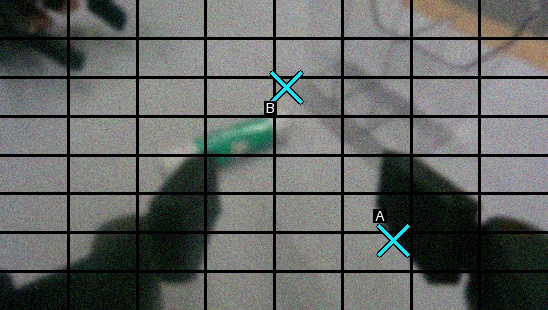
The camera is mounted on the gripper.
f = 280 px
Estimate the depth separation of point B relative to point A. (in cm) 9.7 centimetres
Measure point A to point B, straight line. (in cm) 16.5 centimetres
